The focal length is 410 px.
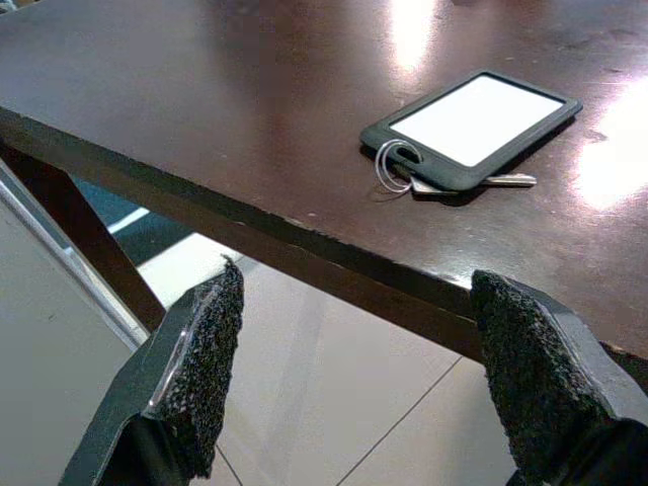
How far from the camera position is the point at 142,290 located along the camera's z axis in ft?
2.478

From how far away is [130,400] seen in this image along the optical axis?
68 millimetres

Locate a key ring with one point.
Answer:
[390,167]

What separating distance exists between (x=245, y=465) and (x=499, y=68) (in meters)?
0.759

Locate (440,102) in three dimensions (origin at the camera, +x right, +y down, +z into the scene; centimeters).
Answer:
(6.0, -6.8, 20.4)

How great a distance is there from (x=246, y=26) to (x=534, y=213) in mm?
299

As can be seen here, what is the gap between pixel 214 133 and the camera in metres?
0.215

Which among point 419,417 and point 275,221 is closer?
point 275,221

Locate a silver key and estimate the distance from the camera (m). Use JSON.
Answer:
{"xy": [507, 180], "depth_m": 0.165}

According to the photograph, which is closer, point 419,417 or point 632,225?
point 632,225

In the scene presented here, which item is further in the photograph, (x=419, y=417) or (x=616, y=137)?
(x=419, y=417)

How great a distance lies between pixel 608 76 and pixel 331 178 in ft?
0.530

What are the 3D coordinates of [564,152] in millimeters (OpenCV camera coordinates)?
(106, -38, 177)

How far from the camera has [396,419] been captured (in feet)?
2.548

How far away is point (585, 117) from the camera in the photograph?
0.628ft

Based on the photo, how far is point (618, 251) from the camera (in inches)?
5.38

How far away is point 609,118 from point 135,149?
23.3cm

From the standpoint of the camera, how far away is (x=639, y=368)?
0.341ft

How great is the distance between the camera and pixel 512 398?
88 millimetres
